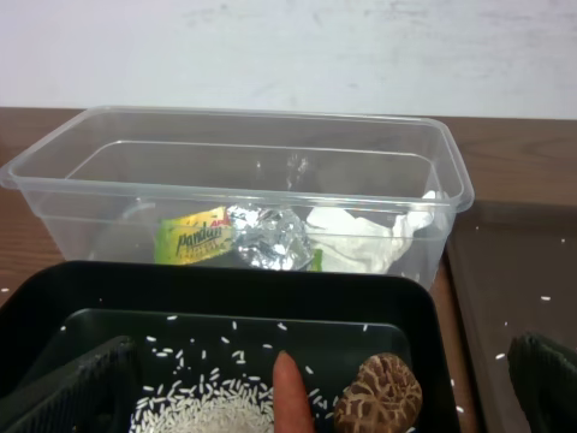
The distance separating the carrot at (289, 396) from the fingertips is 143 mm.
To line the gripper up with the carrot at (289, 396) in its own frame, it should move 21 mm to the left and 115 mm down.
